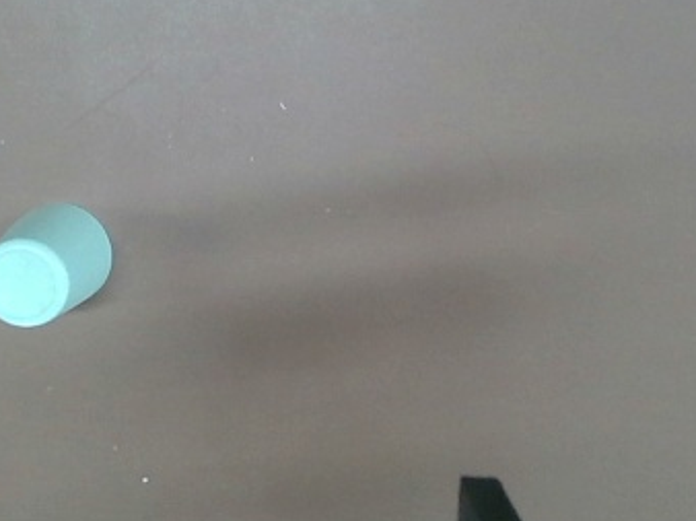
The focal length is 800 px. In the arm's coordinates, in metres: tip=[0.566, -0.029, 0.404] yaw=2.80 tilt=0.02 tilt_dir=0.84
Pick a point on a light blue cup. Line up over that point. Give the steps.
Light blue cup: pixel (52, 262)
Going straight down, the gripper lands at: (267, 211)
Error right in the image ≈ -0.131 m
Error up in the image ≈ -0.018 m
Image right, in the arm's axes = (cos(yaw), sin(yaw)) = (cos(2.80), sin(2.80)) = (-0.942, 0.335)
Image up, in the arm's axes = (-sin(yaw), cos(yaw)) = (-0.335, -0.942)
Move = error right × image right + error up × image up = -0.131 × (-0.942, 0.335) + (-0.018) × (-0.335, -0.942) = (0.129, -0.027) m
New position = tip + move = (0.566, -0.029) + (0.129, -0.027) = (0.695, -0.056) m
Length of the move = √(0.129² + (-0.027)²) = 0.132 m
Lined up before the move (within 0.02 m)? 0.132 ≥ 0.02, so no
